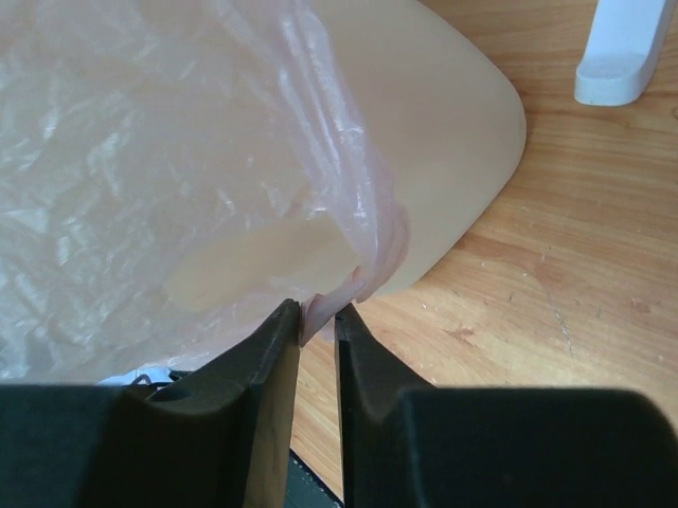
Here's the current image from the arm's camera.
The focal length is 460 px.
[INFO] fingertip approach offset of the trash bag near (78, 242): 18 mm
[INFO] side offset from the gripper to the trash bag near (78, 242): Left: 80 mm
